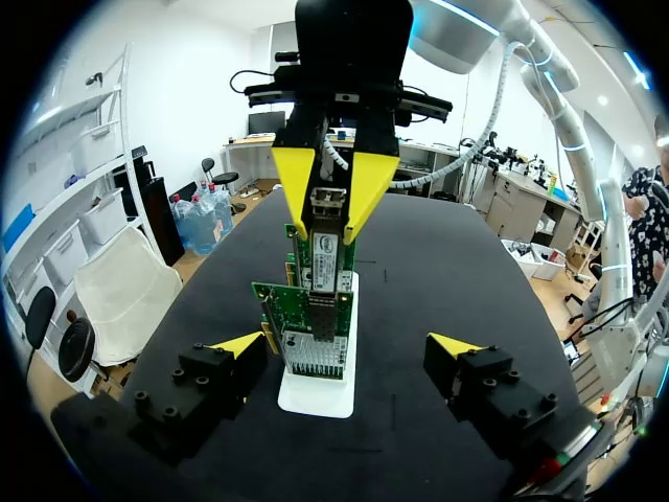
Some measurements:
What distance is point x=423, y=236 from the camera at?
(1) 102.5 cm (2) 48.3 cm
(2) 48.3 cm
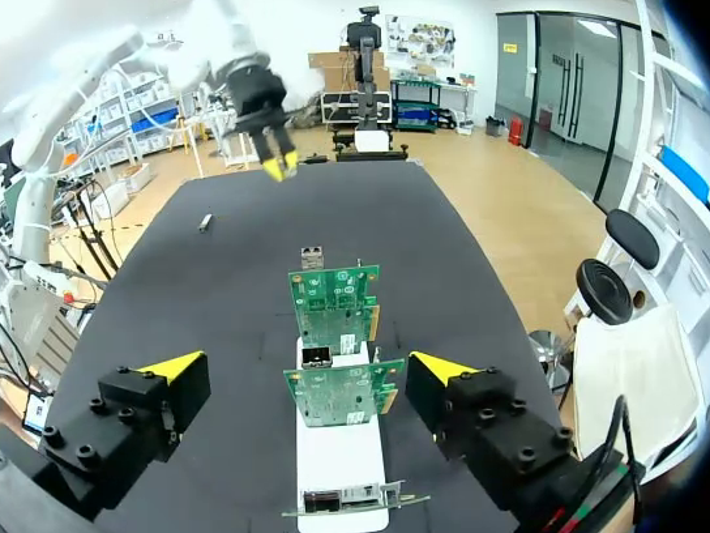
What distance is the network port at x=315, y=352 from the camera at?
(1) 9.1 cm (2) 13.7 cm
(2) 13.7 cm
